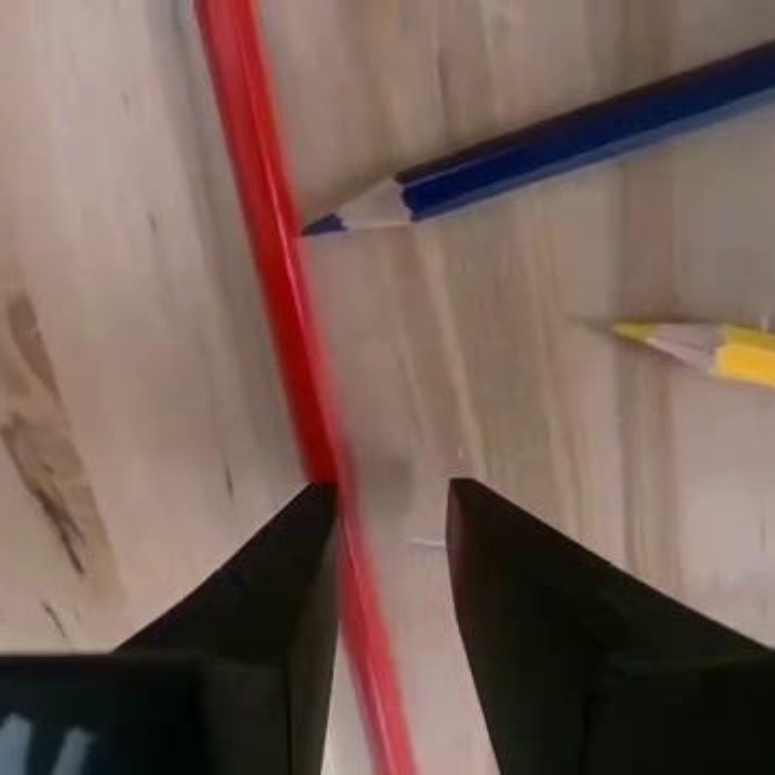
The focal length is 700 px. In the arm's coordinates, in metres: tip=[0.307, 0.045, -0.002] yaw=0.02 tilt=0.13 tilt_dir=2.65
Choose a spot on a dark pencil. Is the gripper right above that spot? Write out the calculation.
Dark pencil: pixel (681, 104)
Spot straight below the gripper: (402, 483)
Offset right in the image ≈ 0.036 m
Offset up in the image ≈ 0.058 m
Image right, in the arm's axes = (cos(yaw), sin(yaw)) = (cos(0.02), sin(0.02)) = (1.000, 0.020)
Image up, in the arm's axes = (-sin(yaw), cos(yaw)) = (-0.020, 1.000)
Move = offset right × image right + offset up × image up = 0.036 × (1.000, 0.020) + 0.058 × (-0.020, 1.000) = (0.035, 0.059) m
Goal = tip + move = (0.307, 0.045) + (0.035, 0.059) = (0.342, 0.104) m
Distance to move = √(0.035² + 0.059²) = 0.069 m
Lined up (within 0.02 m)? 0.069 ≥ 0.02, so no
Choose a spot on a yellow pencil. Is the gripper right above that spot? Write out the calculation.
Yellow pencil: pixel (739, 354)
Spot straight below the gripper: (402, 483)
Offset right in the image ≈ 0.049 m
Offset up in the image ≈ 0.024 m
Image right, in the arm's axes = (cos(yaw), sin(yaw)) = (cos(0.02), sin(0.02)) = (1.000, 0.020)
Image up, in the arm's axes = (-sin(yaw), cos(yaw)) = (-0.020, 1.000)
Move = offset right × image right + offset up × image up = 0.049 × (1.000, 0.020) + 0.024 × (-0.020, 1.000) = (0.049, 0.025) m
Goal = tip + move = (0.307, 0.045) + (0.049, 0.025) = (0.356, 0.070) m
Distance to move = √(0.049² + 0.025²) = 0.055 m
Lined up (within 0.02 m)? 0.055 ≥ 0.02, so no
